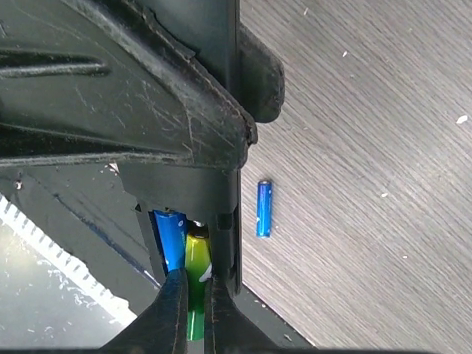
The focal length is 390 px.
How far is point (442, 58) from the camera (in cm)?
22.1
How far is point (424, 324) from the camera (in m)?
0.292
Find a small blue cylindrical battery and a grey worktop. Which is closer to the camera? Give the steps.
Small blue cylindrical battery: pixel (263, 208), depth ≈ 28.5 cm
Grey worktop: pixel (383, 144), depth ≈ 25.0 cm
Depths: 25.0 < 28.5
Closer to the camera: grey worktop
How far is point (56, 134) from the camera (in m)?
0.103
